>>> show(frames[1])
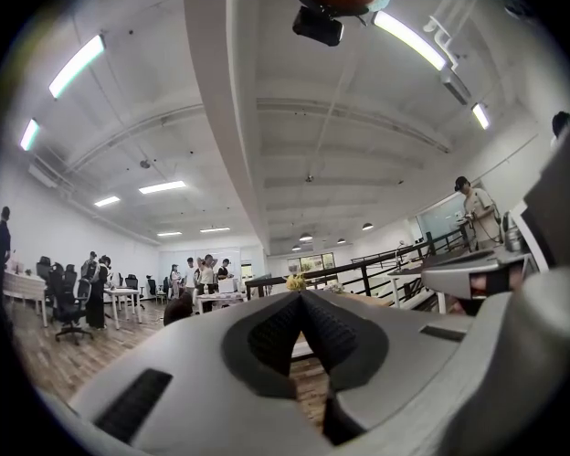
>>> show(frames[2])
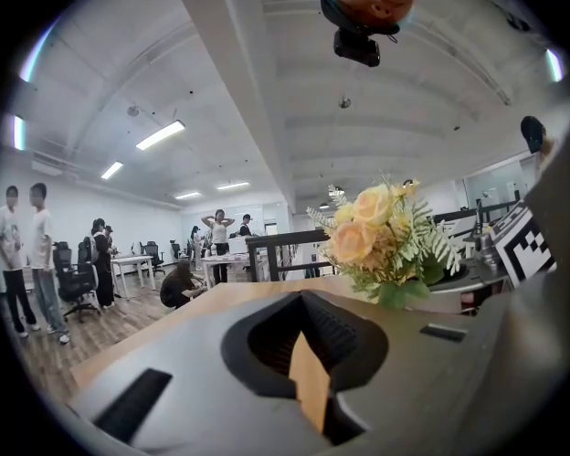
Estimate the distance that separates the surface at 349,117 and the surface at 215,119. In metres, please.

3.15 m

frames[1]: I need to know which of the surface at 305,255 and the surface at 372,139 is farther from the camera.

the surface at 305,255

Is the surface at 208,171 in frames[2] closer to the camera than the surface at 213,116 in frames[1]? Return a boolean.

false

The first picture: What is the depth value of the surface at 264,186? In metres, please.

4.14 m

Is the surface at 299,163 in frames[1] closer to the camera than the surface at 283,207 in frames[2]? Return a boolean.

true

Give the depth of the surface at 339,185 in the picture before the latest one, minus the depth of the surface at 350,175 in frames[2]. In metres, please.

-1.07 m

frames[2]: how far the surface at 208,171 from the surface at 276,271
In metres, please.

5.25 m

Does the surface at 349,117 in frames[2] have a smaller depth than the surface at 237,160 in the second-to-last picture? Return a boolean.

false

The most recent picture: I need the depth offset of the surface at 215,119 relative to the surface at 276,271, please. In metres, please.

1.44 m

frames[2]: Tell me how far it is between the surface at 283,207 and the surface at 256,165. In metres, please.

1.86 m

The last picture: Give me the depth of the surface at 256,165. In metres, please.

4.81 m

